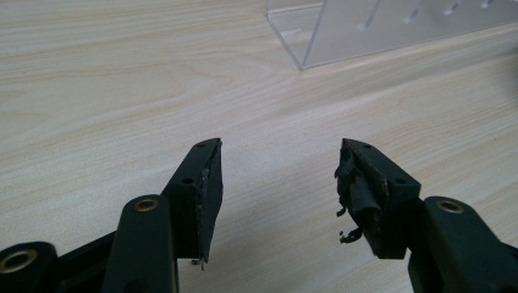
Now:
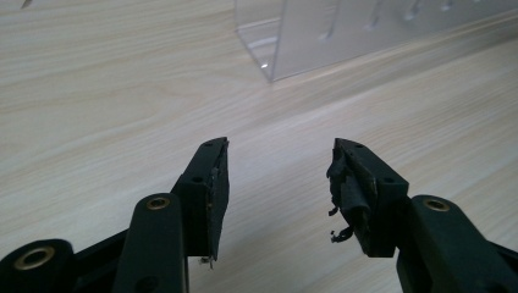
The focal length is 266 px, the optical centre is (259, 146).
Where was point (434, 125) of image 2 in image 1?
[465, 124]
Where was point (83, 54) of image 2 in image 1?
[111, 27]
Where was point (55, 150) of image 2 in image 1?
[82, 123]
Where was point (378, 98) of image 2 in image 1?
[409, 93]
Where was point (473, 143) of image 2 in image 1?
[505, 146]
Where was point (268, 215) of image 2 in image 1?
[297, 203]
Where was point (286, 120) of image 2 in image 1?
[316, 109]
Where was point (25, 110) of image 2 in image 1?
[51, 80]
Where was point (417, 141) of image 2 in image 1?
[448, 139]
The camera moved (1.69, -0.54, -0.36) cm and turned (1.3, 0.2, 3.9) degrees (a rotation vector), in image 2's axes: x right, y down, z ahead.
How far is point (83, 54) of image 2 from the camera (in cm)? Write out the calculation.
In image 1: (111, 27)
Lens distortion: small
With the camera's turn undone = (111, 27) rotated by (-1.3, -0.2, -3.9) degrees = (104, 44)
Parallax in x = 104 - 83 = 21 px
Pixels from centre = 104 - 259 = -155 px
Depth = (focal length * move right - pixels from centre * move ahead) / parallax = (266 * 1.69 - (-155) * (-0.36)) / 21 = (449.54 - 55.8) / 21 = 393.74 / 21 = 18.7 cm
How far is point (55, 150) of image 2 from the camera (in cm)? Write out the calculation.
In image 1: (82, 123)
Lens distortion: small
With the camera's turn undone = (82, 123) rotated by (-1.3, -0.2, -3.9) degrees = (80, 141)
Parallax in x = 80 - 55 = 25 px
Pixels from centre = 80 - 259 = -179 px
Depth = (focal length * move right - pixels from centre * move ahead) / parallax = (266 * 1.69 - (-179) * (-0.36)) / 25 = (449.54 - 64.44) / 25 = 385.1 / 25 = 15.4 cm
